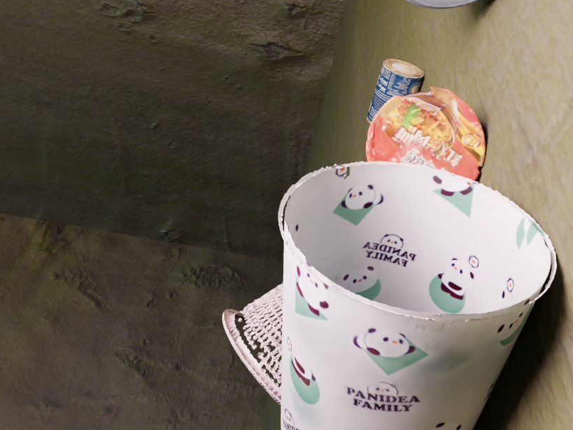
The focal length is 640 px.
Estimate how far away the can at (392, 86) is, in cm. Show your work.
Edges: (391, 58), (370, 122)
Actual size ~ 11.8 cm
Size in the image = sqrt((391 - 370)**2 + (122 - 58)**2) = 67 px
Depth = focal length * actual size / size in the image = 640 * 11.8 / 67 = 112.7 cm
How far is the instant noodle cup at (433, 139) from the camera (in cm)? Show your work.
Edges: (366, 135), (485, 135)
Actual size ~ 14.5 cm
Size in the image = 485 - 366 = 119 px
Depth = focal length * actual size / size in the image = 640 * 14.5 / 119 = 78.0 cm
